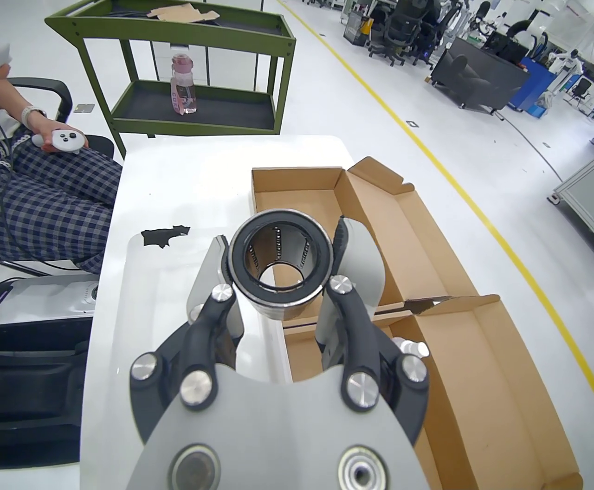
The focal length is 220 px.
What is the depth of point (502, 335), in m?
0.386
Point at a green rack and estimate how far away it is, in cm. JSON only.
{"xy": [143, 109], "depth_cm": 92.3}
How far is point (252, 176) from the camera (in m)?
0.460
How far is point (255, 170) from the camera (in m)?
0.461
